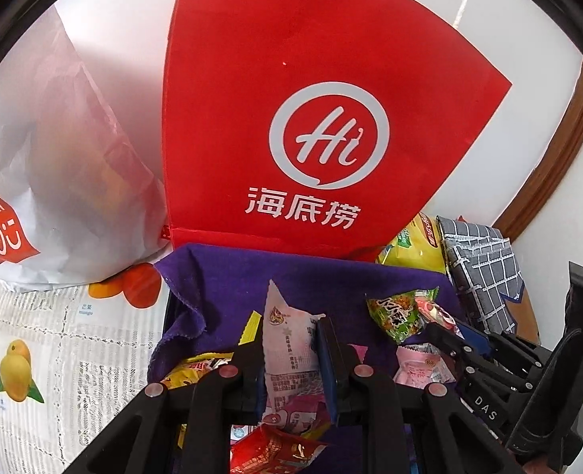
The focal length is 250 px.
Could you estimate how far the green packet at 398,311 is from the camera in cm? Return JSON.
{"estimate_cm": 22.2}
Checking: how far is the green packet at 398,311 from the purple cloth at 298,276 in cm? Return JSON.
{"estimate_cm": 10.8}
Camera-to-pink packet at 418,367 range in cm? Return JSON.
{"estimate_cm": 19.1}
Are the camera and the red paper bag at 318,124 less than 8 cm apart? Return JSON.
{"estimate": false}
